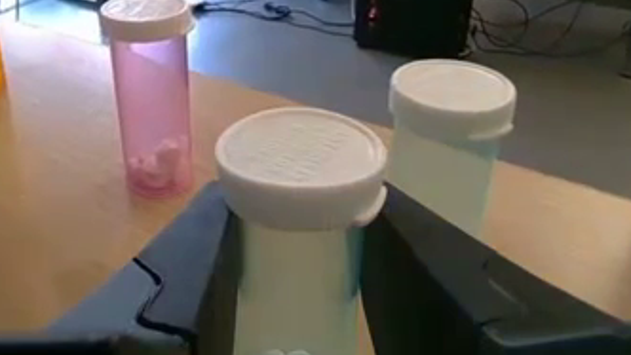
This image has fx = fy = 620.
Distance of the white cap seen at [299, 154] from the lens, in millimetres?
93 mm
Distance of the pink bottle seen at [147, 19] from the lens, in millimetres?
176 mm
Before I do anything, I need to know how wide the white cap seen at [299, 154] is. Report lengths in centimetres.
2.4 cm
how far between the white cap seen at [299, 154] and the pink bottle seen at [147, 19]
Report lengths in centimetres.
9.5 cm
